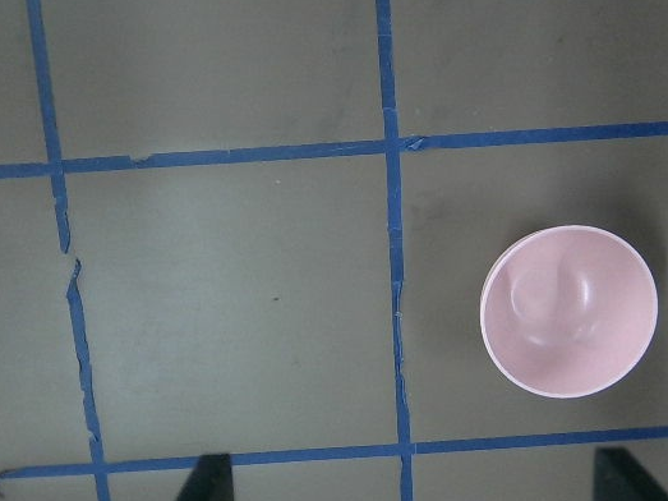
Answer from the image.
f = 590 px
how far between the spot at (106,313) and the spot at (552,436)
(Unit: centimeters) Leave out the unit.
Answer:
35.7
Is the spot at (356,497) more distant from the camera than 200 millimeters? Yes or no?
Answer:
Yes.
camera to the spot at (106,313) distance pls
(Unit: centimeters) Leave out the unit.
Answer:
45.4
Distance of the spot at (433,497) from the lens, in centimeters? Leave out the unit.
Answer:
47.3
